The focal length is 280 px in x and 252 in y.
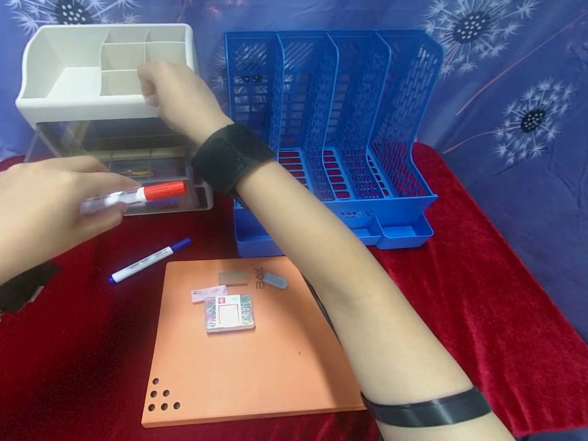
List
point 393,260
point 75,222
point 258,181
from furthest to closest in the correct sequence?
point 393,260
point 258,181
point 75,222

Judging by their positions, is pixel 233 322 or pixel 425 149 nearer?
pixel 233 322

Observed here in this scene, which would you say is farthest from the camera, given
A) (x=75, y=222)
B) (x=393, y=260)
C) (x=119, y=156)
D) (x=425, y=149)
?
(x=425, y=149)

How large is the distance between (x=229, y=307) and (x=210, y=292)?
0.04 m

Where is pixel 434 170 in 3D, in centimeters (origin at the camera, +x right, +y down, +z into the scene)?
(31.2, -12.5, 69.2)

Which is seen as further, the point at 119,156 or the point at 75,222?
the point at 119,156

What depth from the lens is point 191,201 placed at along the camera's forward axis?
34.3cm

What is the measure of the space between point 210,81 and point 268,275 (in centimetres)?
39.4

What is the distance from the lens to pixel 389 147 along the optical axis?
630mm

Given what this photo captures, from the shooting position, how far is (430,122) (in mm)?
707

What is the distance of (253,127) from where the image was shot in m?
0.61

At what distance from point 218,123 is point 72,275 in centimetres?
36.4

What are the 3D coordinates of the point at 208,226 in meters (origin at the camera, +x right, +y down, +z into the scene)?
(-0.156, 0.012, 0.506)

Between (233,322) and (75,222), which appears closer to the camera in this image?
(75,222)

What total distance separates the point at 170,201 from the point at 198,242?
7.15 inches

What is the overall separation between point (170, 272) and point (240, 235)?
0.14 metres

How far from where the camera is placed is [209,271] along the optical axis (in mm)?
447

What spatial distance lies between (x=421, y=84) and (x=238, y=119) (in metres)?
0.33

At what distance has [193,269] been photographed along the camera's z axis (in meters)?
0.45

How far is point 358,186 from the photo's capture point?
0.60 metres

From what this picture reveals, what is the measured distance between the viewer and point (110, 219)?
22.0 cm

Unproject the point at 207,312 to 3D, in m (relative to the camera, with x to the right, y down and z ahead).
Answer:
(-0.123, 0.145, 0.390)

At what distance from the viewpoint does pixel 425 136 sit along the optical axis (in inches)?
29.27
